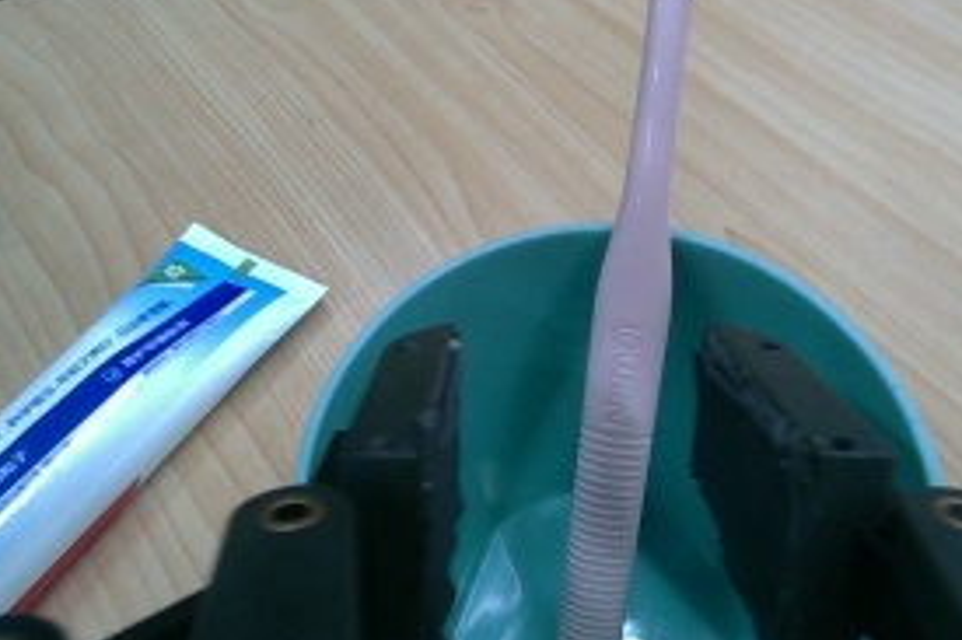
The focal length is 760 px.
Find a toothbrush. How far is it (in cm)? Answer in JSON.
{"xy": [638, 239], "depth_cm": 11.5}
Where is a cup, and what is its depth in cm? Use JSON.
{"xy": [806, 299], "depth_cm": 10.2}
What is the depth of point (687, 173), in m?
0.27
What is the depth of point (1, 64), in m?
0.33
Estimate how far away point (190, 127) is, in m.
0.30
